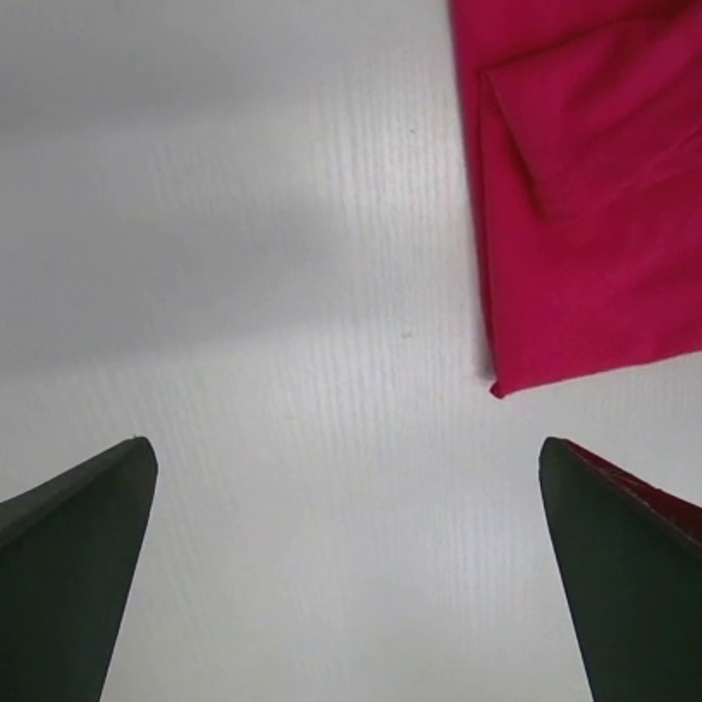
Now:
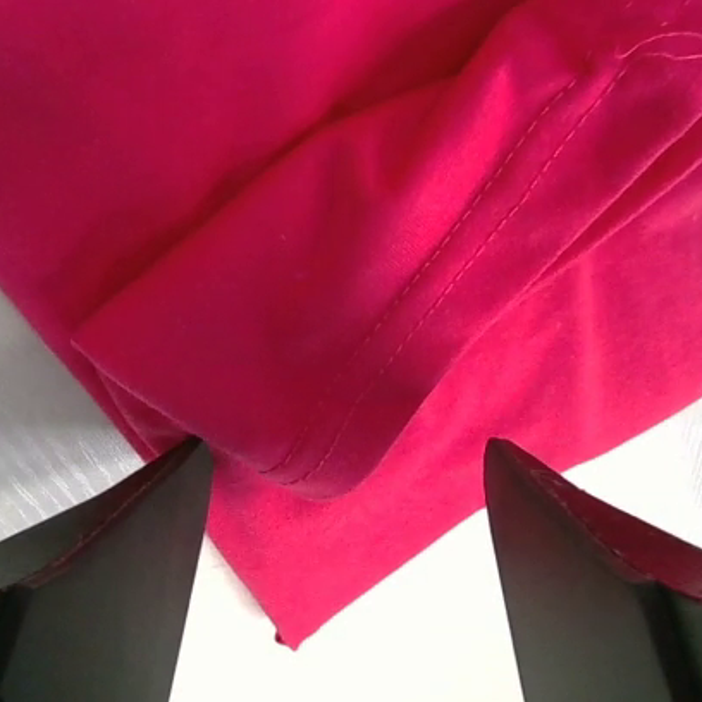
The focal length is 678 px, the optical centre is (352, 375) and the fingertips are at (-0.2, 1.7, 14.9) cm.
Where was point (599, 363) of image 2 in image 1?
out of view
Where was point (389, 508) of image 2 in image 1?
[593, 307]
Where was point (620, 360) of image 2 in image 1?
out of view
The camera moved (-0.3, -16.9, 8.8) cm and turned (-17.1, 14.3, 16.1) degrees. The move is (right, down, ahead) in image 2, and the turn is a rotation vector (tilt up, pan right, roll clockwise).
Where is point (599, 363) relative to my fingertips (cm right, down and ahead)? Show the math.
Same point in image 1: out of view, so can't triangulate
Estimated depth ≈ 19.2 cm
Right of the camera = (x - centre x) * depth / focal length = (599 - 352) * 19.2 / 678 = 7.0 cm
Down from the camera = (y - centre y) * depth / focal length = (363 - 375) * 19.2 / 678 = -0.3 cm
From the fingertips = (right, down, depth) - fingertips = (7.0, -0.3, 19.2) - (-0.2, 1.7, 14.9) = (7.2, -2.0, 4.3) cm
Between the fingers? no
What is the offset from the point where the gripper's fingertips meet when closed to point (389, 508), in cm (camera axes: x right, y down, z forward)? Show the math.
Same point in image 1: (593, 307)
Lens distortion: small
Without the rotation = (593, 307) rotated by (17.1, -14.3, -16.1) degrees = (370, 56)
Disparity in y = 56 - 508 = -452 px
Pixels from centre = 56 - 375 = -319 px
Depth = (focal length * move down - pixels from centre * move ahead) / disparity = (678 * (-16.9) - (-319) * 8.8) / (-452) = (-11458.2 - (-2807.2)) / (-452) = -8651 / (-452) = 19.1 cm
Right of the camera = (x - centre x) * depth / focal length = (389 - 352) * 19.1 / 678 = 1.0 cm
Down from the camera = (y - centre y) * depth / focal length = (508 - 375) * 19.1 / 678 = 3.7 cm
From the fingertips = (right, down, depth) - fingertips = (1.0, 3.7, 19.1) - (-0.2, 1.7, 14.9) = (1.2, 2.0, 4.2) cm
Between the fingers? no
